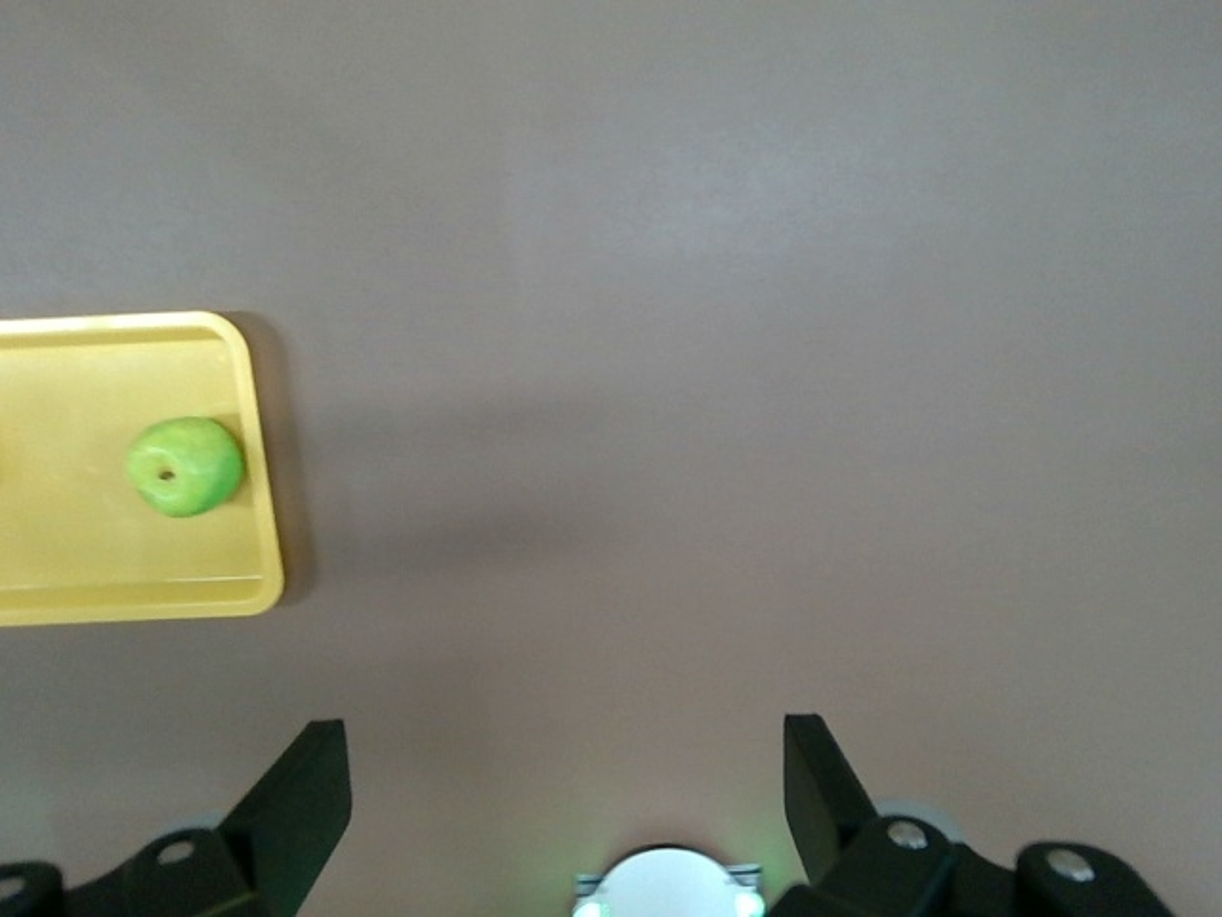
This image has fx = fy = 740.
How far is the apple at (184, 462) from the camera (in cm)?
58.3
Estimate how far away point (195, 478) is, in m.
0.579
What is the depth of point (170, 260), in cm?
60.8
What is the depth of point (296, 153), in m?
0.588
